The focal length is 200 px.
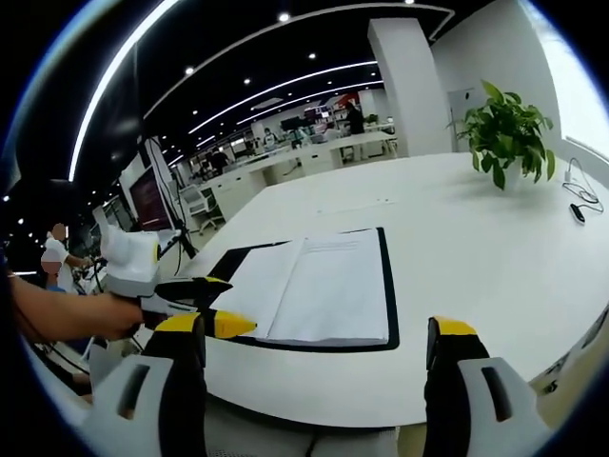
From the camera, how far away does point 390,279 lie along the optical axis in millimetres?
334

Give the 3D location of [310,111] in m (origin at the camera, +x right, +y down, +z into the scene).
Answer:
(-0.050, -3.142, 4.522)

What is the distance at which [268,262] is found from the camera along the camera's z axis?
494 mm

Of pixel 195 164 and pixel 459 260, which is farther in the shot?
pixel 195 164

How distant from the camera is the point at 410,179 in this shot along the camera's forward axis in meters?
0.721

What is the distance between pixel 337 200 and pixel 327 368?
595mm

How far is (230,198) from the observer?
109.36 inches

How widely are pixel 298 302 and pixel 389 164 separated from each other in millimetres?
935

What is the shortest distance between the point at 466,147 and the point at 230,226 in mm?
3612

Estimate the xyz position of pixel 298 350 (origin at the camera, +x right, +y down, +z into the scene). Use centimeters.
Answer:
(-2.2, 17.7, 26.7)

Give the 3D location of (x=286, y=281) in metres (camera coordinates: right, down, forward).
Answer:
(-0.053, 0.098, 0.402)

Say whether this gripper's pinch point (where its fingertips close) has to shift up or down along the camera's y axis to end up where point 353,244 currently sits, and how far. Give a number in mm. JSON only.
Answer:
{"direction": "up", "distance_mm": 38}

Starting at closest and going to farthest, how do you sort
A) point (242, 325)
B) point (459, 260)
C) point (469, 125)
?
1. point (242, 325)
2. point (459, 260)
3. point (469, 125)

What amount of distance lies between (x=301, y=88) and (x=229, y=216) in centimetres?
502.3

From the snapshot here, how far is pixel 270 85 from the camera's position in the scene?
401.7cm

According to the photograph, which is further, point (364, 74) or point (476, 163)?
point (364, 74)

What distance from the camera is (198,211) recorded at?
9.654 ft

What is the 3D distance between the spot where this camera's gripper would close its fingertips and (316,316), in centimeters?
18.9

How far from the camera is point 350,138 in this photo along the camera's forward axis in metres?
2.846

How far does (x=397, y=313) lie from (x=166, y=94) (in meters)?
4.011

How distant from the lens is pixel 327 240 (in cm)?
49.2

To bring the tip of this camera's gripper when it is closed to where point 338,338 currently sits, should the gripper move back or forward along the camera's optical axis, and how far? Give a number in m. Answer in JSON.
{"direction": "forward", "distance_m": 0.128}

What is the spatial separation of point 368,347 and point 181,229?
68.3cm

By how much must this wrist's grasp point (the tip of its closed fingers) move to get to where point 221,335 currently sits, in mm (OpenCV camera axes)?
(-109, 56, 68)

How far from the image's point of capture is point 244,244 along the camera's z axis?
0.645m

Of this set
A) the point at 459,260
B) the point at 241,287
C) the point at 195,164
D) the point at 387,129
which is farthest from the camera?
the point at 195,164

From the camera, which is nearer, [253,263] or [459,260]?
[459,260]
